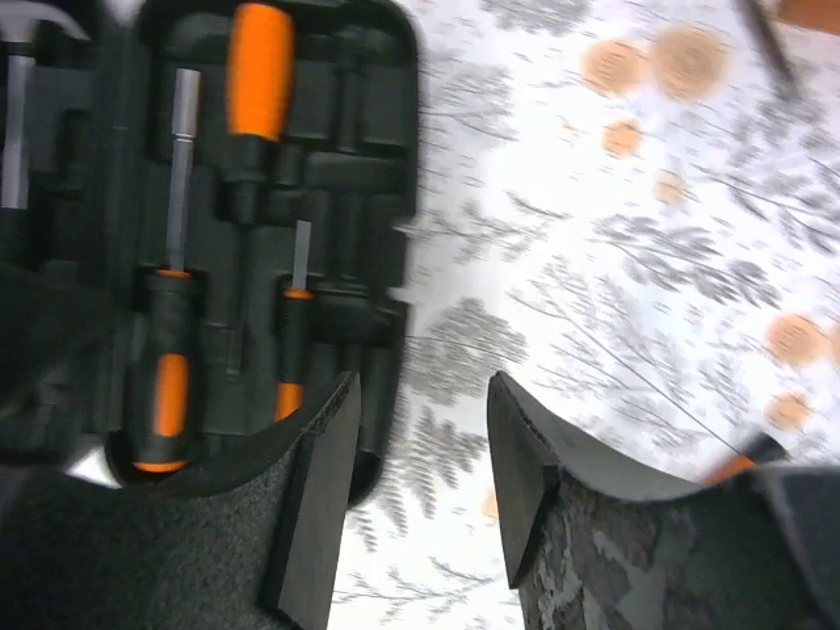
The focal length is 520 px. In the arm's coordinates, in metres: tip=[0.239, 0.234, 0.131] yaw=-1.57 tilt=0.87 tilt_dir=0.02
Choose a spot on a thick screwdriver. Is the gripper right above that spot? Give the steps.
Thick screwdriver: at (260, 58)
Going straight down, the gripper lands at: (430, 354)
Error right in the picture: about -0.081 m
Error up in the picture: about 0.144 m
Picture right, in the arm's axes = (cos(yaw), sin(yaw)) = (cos(-1.57), sin(-1.57)) = (0.001, -1.000)
Picture up, in the arm's axes = (-sin(yaw), cos(yaw)) = (1.000, 0.001)
Move = error right * picture right + error up * picture up = -0.081 * (0.001, -1.000) + 0.144 * (1.000, 0.001) = (0.144, 0.081) m
New position = tip + move = (0.239, 0.234) + (0.144, 0.081) = (0.383, 0.315) m
Length of the move = sqrt(0.144^2 + 0.081^2) = 0.165 m
Lined up (within 0.02 m)? 0.165 >= 0.02, so no
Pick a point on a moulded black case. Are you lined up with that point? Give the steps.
Moulded black case: at (343, 171)
Going straight down, the gripper lands at: (430, 354)
Error right in the picture: about -0.046 m
Error up in the picture: about 0.096 m
Picture right, in the arm's axes = (cos(yaw), sin(yaw)) = (cos(-1.57), sin(-1.57)) = (0.001, -1.000)
Picture up, in the arm's axes = (-sin(yaw), cos(yaw)) = (1.000, 0.001)
Move = error right * picture right + error up * picture up = -0.046 * (0.001, -1.000) + 0.096 * (1.000, 0.001) = (0.096, 0.046) m
New position = tip + move = (0.239, 0.234) + (0.096, 0.046) = (0.335, 0.280) m
Length of the move = sqrt(0.096^2 + 0.046^2) = 0.106 m
Lined up (within 0.02 m)? 0.106 >= 0.02, so no
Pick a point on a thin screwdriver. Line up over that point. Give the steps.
Thin screwdriver: at (293, 351)
Going straight down, the gripper lands at: (430, 354)
Error right in the picture: about -0.067 m
Error up in the picture: about 0.004 m
Picture right, in the arm's axes = (cos(yaw), sin(yaw)) = (cos(-1.57), sin(-1.57)) = (0.001, -1.000)
Picture up, in the arm's axes = (-sin(yaw), cos(yaw)) = (1.000, 0.001)
Move = error right * picture right + error up * picture up = -0.067 * (0.001, -1.000) + 0.004 * (1.000, 0.001) = (0.004, 0.067) m
New position = tip + move = (0.239, 0.234) + (0.004, 0.067) = (0.243, 0.301) m
Length of the move = sqrt(0.004^2 + 0.067^2) = 0.067 m
Lined up already (within 0.02 m)? 0.067 >= 0.02, so no
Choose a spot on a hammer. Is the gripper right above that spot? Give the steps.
Hammer: at (13, 189)
Going straight down, the gripper lands at: (430, 354)
Error right in the picture: about -0.212 m
Error up in the picture: about 0.085 m
Picture right, in the arm's axes = (cos(yaw), sin(yaw)) = (cos(-1.57), sin(-1.57)) = (0.001, -1.000)
Picture up, in the arm's axes = (-sin(yaw), cos(yaw)) = (1.000, 0.001)
Move = error right * picture right + error up * picture up = -0.212 * (0.001, -1.000) + 0.085 * (1.000, 0.001) = (0.085, 0.212) m
New position = tip + move = (0.239, 0.234) + (0.085, 0.212) = (0.324, 0.446) m
Length of the move = sqrt(0.085^2 + 0.212^2) = 0.228 m
Lined up (within 0.02 m)? 0.228 >= 0.02, so no
